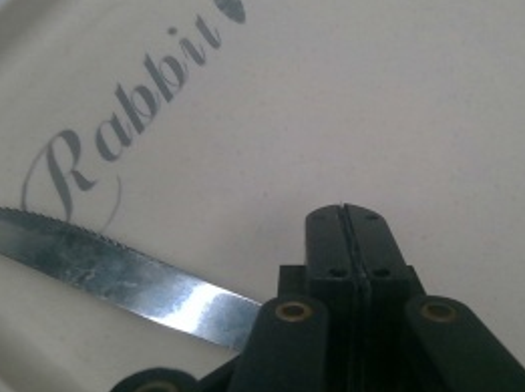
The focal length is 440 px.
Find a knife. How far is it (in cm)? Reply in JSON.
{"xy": [65, 252], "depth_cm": 12.1}
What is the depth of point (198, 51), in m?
0.14
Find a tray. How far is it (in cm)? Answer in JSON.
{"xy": [165, 109], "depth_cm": 13.6}
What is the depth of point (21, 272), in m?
0.12
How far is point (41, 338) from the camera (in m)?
0.12
